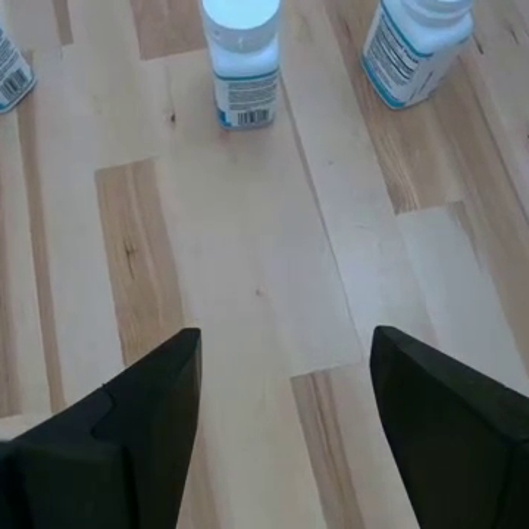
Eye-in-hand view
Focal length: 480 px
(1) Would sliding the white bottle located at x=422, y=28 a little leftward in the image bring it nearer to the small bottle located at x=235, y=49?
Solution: yes
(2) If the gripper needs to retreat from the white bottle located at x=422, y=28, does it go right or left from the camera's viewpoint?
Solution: left
